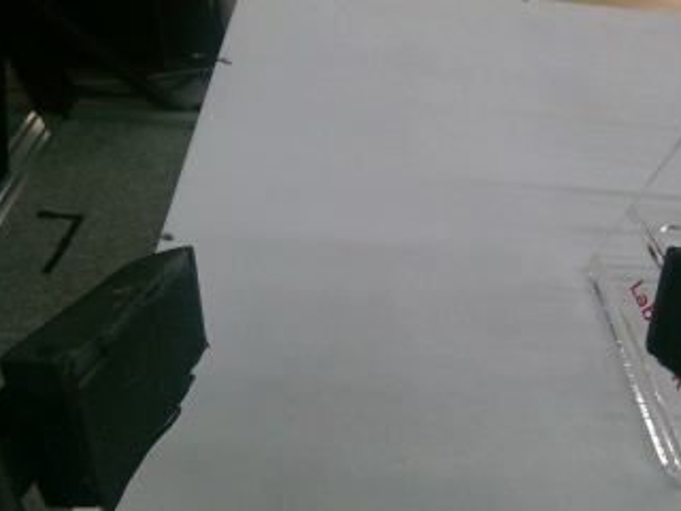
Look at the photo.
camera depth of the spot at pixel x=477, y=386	14.2 cm
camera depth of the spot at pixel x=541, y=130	23.1 cm
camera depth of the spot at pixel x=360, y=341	15.0 cm
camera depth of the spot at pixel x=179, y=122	123.6 cm
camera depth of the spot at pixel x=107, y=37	123.8 cm
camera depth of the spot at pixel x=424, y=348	15.0 cm
